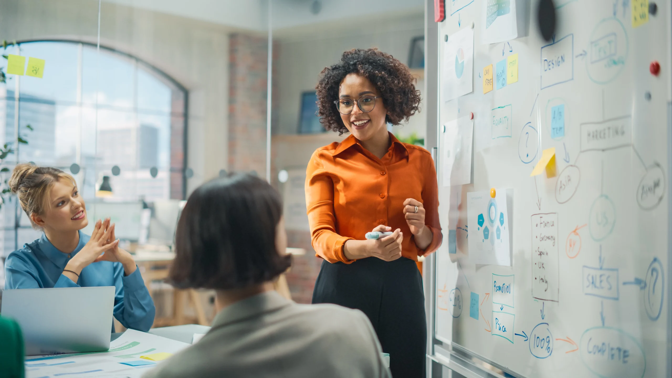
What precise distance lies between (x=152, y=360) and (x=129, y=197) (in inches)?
137

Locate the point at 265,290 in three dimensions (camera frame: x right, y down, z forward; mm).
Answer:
(-117, 168, 804)

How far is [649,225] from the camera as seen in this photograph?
989mm

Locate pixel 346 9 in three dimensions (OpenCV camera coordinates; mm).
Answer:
(108, -1774, 4793)

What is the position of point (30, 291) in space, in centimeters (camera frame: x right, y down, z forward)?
(-77, 26, 122)

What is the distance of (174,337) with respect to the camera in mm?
1769

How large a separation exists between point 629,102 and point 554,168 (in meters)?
0.28

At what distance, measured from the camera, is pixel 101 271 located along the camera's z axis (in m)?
1.75

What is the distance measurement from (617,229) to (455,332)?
0.88m

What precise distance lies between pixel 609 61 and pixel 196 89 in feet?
14.5

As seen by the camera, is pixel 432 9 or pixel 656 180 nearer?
pixel 656 180

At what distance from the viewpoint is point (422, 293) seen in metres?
1.60

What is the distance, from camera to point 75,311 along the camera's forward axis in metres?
1.25

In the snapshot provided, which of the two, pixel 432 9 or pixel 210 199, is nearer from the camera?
pixel 210 199

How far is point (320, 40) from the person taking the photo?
509 cm

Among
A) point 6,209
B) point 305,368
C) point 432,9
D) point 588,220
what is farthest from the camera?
point 6,209

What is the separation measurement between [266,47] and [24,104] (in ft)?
7.46

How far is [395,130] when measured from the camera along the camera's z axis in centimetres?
492

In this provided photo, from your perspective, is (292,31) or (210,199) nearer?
(210,199)

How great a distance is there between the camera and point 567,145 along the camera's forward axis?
4.02 ft

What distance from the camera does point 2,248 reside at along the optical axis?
3576 mm

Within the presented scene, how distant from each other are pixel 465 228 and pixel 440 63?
697 millimetres

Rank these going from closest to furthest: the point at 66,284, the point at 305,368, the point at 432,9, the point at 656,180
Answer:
1. the point at 305,368
2. the point at 656,180
3. the point at 66,284
4. the point at 432,9
